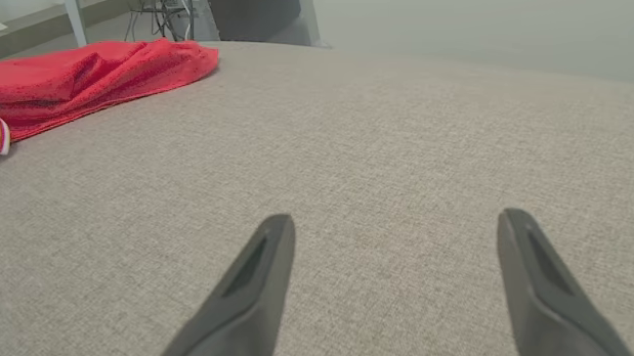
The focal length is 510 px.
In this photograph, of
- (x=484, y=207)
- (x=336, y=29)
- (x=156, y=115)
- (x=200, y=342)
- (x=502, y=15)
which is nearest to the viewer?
(x=200, y=342)

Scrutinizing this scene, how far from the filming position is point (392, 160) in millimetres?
272

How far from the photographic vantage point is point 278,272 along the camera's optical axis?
0.093 meters

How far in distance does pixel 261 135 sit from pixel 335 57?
0.159m

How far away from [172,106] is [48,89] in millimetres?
90

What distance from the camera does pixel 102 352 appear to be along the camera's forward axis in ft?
0.683

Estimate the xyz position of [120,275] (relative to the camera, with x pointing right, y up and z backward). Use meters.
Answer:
(-0.085, -0.043, -0.241)

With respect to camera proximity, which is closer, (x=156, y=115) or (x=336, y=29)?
(x=156, y=115)

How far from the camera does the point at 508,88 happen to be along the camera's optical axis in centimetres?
33.4

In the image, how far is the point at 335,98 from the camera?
362mm

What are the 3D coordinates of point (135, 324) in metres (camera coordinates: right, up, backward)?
(-0.070, -0.057, -0.214)

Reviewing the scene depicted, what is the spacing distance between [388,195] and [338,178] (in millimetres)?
33

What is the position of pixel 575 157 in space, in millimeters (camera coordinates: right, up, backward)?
(132, 10, -245)

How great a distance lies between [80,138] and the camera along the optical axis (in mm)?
380

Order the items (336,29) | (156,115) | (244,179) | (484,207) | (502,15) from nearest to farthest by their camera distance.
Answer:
(484,207) < (244,179) < (156,115) < (502,15) < (336,29)

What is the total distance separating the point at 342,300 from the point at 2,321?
0.488ft

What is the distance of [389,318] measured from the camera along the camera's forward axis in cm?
18.6

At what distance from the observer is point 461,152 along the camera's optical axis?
0.265 m

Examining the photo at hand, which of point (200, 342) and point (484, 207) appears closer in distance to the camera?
point (200, 342)

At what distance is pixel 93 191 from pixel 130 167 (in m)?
0.026

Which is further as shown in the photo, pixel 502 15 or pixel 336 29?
pixel 336 29

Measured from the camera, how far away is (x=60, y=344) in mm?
217

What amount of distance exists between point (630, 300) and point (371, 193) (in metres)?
0.122
